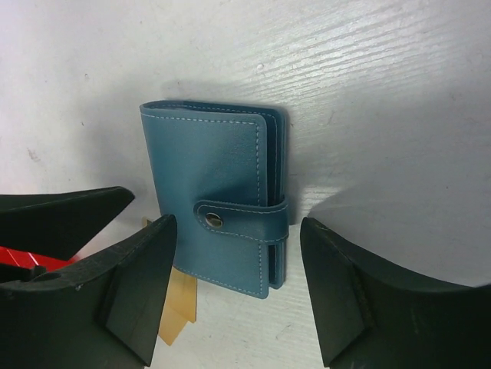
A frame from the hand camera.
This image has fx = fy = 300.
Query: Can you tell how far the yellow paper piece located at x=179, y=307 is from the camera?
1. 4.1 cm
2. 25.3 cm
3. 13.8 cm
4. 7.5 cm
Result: 2. 25.3 cm
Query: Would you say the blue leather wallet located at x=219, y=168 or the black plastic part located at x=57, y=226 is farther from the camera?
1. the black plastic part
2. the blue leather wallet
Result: 1. the black plastic part
